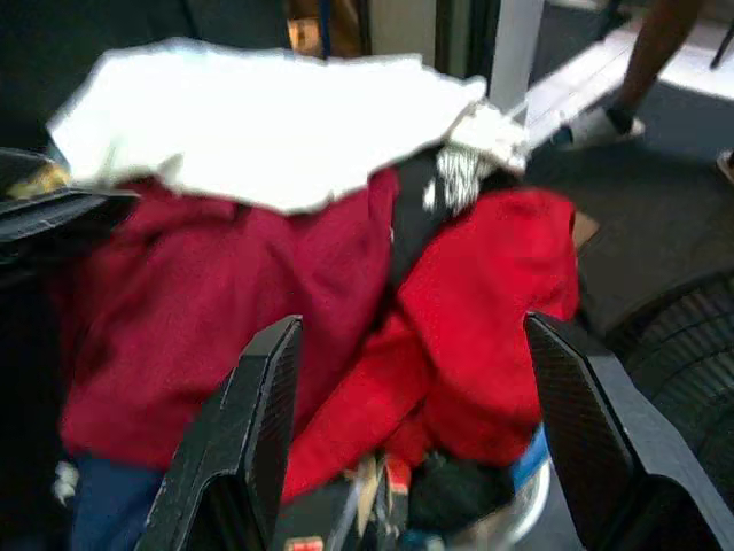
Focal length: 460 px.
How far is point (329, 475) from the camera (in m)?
0.210
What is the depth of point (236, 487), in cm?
6.7
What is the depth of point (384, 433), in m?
0.217
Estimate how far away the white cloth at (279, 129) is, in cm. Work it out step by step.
Actual size: about 22.9 cm
Endpoints: (58, 113), (438, 141)
Apparent size = sqrt((438 - 58)^2 + (141 - 113)^2) = 381 px
Depth = focal length * actual size / apparent size = 460 * 22.9 / 381 = 27.6 cm
